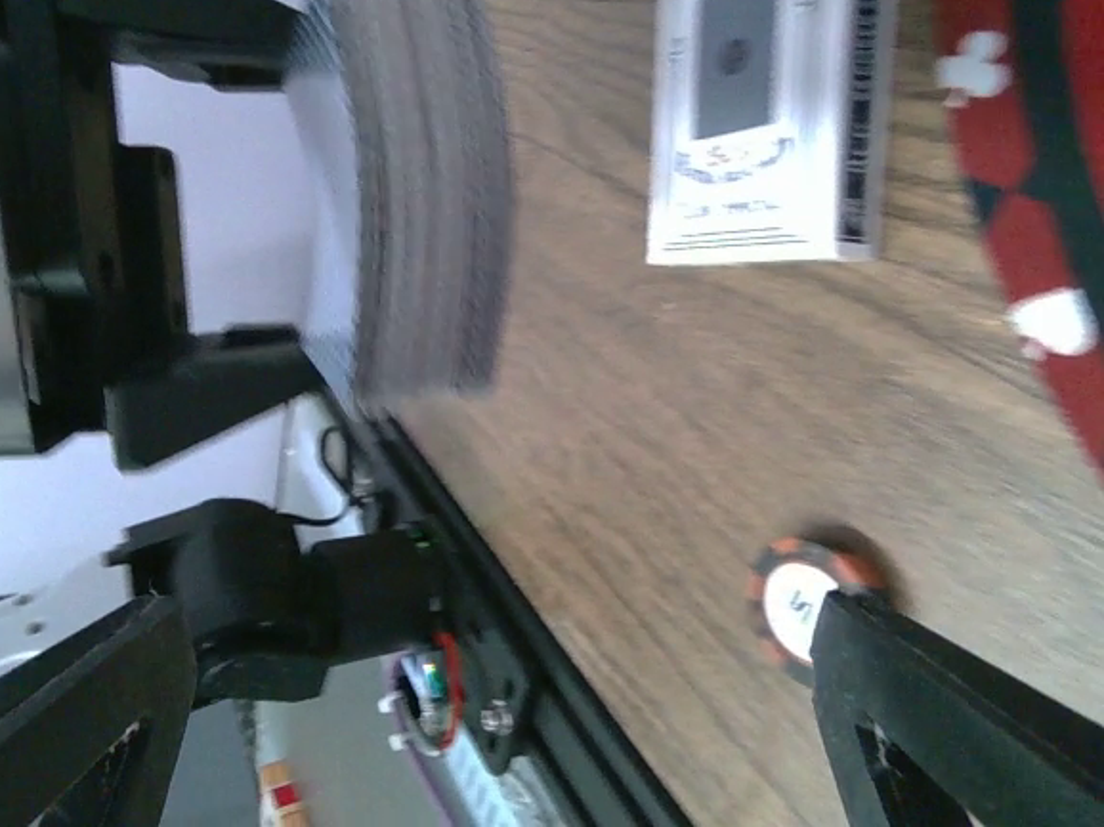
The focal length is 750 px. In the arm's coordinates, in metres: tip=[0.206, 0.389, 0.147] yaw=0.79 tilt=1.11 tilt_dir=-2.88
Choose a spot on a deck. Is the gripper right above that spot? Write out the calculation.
Deck: pixel (421, 178)
Where the gripper would land: (1030, 538)
Error right in the image ≈ -0.012 m
Error up in the image ≈ 0.061 m
Image right, in the arm's axes = (cos(yaw), sin(yaw)) = (cos(0.79), sin(0.79)) = (0.704, 0.710)
Image up, in the arm's axes = (-sin(yaw), cos(yaw)) = (-0.710, 0.704)
Move = error right × image right + error up × image up = -0.012 × (0.704, 0.710) + 0.061 × (-0.710, 0.704) = (-0.052, 0.034) m
Goal = tip + move = (0.206, 0.389) + (-0.052, 0.034) = (0.154, 0.423) m
Distance to move = √((-0.052)² + 0.034²) = 0.062 m
Lined up (within 0.02 m)? 0.062 ≥ 0.02, so no
